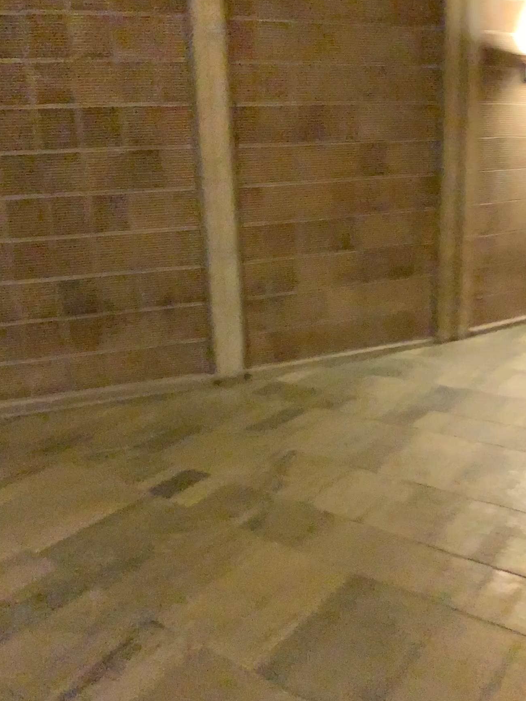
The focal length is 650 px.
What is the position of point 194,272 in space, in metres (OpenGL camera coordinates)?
(-0.46, 0.53, -4.39)

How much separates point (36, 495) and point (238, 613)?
1.35m

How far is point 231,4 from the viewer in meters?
4.12

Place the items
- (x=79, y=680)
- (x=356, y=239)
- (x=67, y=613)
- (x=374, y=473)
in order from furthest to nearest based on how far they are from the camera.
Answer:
1. (x=356, y=239)
2. (x=374, y=473)
3. (x=67, y=613)
4. (x=79, y=680)

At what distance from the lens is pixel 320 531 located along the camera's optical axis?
8.55 feet

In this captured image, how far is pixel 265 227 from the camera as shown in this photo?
15.0ft

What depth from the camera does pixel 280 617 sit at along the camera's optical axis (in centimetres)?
210

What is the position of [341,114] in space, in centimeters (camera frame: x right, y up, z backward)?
(56, 169, -464)

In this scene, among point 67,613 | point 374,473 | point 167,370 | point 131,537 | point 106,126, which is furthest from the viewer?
point 167,370

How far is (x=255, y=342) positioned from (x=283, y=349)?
0.24m

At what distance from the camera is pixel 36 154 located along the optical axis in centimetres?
390

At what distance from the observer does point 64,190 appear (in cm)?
400

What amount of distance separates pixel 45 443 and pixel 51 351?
76 centimetres

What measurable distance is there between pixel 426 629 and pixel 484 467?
124cm

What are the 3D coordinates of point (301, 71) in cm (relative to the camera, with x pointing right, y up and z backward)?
(27, 191, -444)

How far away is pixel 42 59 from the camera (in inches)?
149

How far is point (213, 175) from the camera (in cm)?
429

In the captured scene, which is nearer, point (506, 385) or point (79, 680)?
point (79, 680)

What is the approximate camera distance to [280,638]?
2004 mm

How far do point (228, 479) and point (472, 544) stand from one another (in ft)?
3.78

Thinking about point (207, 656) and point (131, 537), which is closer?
point (207, 656)

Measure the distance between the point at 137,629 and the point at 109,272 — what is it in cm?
263

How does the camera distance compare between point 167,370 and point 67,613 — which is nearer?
point 67,613
